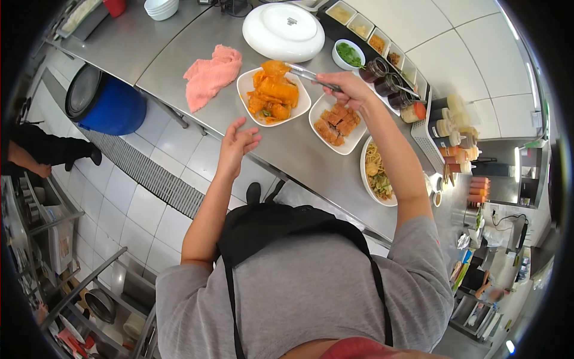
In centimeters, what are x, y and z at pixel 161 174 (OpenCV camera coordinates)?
(-86.1, -7.0, 109.7)

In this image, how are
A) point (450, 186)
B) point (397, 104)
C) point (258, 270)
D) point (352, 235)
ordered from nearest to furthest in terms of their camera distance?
point (258, 270)
point (352, 235)
point (397, 104)
point (450, 186)

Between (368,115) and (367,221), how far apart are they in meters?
0.363

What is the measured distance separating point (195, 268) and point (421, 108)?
755 mm

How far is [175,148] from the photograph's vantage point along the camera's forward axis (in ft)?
3.593

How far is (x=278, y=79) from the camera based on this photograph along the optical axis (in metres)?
0.317

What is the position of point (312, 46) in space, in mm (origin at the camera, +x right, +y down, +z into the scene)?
(83, -393, 410)

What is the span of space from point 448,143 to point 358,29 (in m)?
0.517

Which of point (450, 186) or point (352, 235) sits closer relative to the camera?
point (352, 235)

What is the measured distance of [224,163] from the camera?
13.28 inches

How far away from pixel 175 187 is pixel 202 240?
40.13 inches

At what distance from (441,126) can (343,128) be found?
0.375 m

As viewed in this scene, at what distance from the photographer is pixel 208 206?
1.082 ft

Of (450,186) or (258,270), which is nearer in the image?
(258,270)

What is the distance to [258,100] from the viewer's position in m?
0.370

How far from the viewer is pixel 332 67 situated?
1.528 ft

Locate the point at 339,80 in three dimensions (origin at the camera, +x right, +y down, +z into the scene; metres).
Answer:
(0.102, -0.190, 0.286)

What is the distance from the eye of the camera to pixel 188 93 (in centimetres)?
35.1

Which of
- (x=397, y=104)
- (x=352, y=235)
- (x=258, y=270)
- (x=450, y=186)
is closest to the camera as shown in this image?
(x=258, y=270)

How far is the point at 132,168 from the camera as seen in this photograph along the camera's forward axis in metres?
1.007

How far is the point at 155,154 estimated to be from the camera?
1.067 meters

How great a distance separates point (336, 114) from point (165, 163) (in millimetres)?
1175
